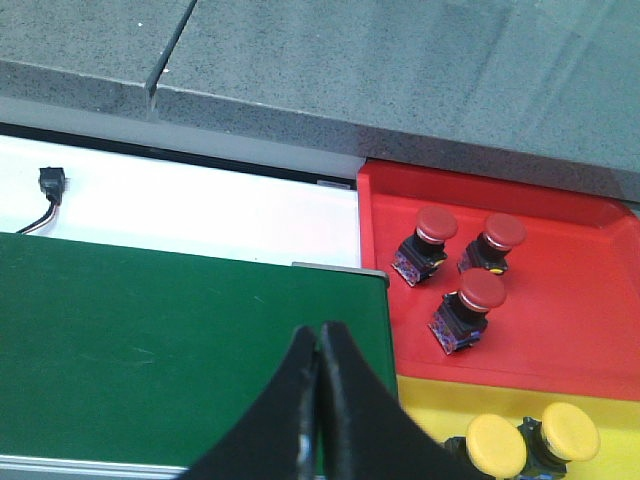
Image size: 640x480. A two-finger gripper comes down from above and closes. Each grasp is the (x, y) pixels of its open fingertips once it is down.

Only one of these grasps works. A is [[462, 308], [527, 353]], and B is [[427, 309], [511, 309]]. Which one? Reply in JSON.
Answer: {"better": "B", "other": "finger_hits_object"}

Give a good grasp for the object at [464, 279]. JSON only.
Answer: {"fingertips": [[438, 286], [500, 329]]}

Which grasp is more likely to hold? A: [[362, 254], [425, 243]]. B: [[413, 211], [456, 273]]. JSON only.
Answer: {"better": "B", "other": "finger_hits_object"}

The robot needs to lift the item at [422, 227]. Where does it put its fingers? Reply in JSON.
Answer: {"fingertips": [[397, 228], [456, 257]]}

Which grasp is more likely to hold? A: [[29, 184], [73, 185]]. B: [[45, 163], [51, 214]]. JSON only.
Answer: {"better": "A", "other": "blocked"}

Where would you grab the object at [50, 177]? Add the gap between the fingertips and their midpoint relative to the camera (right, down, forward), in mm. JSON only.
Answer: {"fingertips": [[26, 184], [75, 187]], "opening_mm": 43, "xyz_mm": [-253, -40, 473]}

